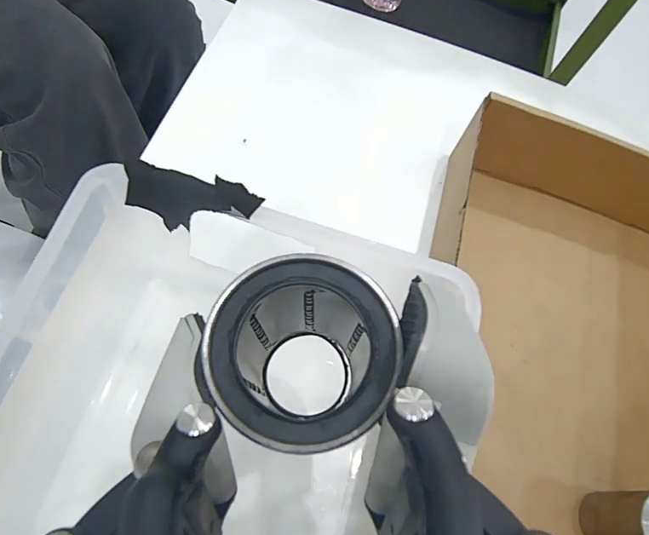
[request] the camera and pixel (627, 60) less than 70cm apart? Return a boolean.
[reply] false
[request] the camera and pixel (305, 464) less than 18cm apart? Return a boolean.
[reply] false
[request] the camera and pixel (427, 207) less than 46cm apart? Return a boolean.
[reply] true
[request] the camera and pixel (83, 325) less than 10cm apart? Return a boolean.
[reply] false
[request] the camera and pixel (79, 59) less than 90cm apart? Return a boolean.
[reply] true
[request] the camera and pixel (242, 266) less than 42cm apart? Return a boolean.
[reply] true
